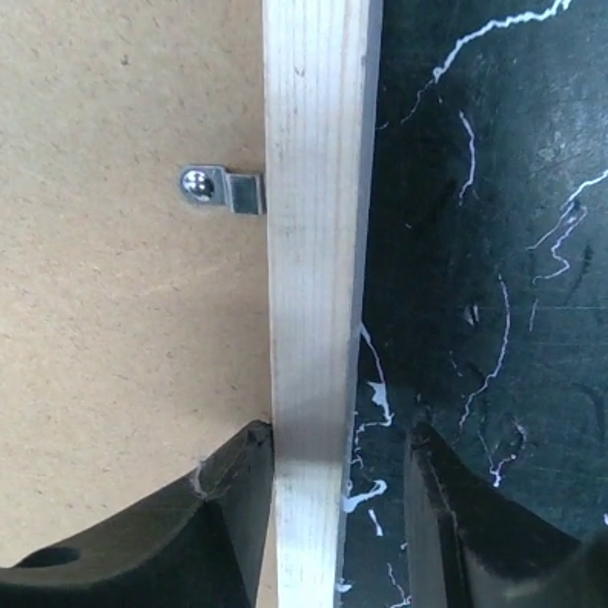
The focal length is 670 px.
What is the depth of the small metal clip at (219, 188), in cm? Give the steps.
Physical span ≈ 1.6 cm
Edge pixels: (179, 180), (264, 197)
Span in pixels = √((264 - 179)² + (197 - 180)²) = 87 px
Distance from the camera = focal length × physical span / span in pixels = 670 × 1.6 / 87 = 12.3 cm
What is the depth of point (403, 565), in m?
0.20
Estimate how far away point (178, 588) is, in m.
0.08
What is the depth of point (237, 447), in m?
0.13
